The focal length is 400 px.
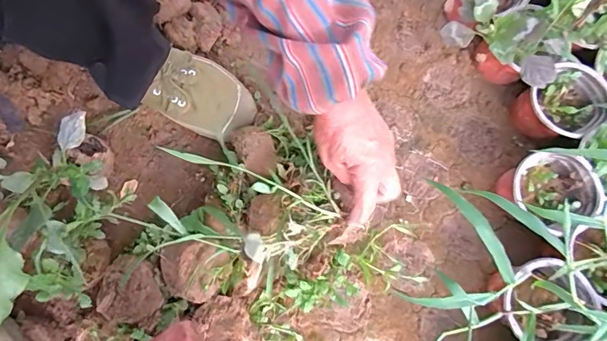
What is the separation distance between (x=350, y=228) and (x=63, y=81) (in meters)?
0.433

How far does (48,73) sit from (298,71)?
0.397 meters

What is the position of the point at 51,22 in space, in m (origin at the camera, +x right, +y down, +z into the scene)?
(-0.138, -0.081, 0.201)

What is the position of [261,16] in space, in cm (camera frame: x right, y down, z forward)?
(-3.6, -13.2, 33.4)

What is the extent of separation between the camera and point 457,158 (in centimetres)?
57.9

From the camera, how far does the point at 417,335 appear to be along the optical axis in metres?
0.523

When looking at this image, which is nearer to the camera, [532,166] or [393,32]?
[532,166]

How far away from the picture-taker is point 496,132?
588 millimetres

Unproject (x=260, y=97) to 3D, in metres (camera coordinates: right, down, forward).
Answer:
(-0.061, -0.103, 0.557)

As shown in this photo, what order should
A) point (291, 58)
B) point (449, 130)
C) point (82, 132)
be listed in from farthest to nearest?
1. point (449, 130)
2. point (82, 132)
3. point (291, 58)

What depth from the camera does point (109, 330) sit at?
425 mm

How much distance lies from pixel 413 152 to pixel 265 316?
0.293 m

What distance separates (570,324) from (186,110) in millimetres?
483

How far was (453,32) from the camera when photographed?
461 millimetres

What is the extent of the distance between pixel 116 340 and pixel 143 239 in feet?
0.358

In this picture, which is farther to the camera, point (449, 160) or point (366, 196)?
point (449, 160)

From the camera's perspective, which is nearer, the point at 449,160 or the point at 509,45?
the point at 509,45

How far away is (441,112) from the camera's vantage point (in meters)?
0.590

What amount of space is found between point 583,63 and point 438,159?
0.678ft

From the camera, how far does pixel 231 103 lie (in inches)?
20.34

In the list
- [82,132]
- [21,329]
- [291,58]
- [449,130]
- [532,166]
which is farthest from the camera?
[449,130]

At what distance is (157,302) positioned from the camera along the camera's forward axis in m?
0.442

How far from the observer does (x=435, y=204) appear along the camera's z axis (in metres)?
0.560
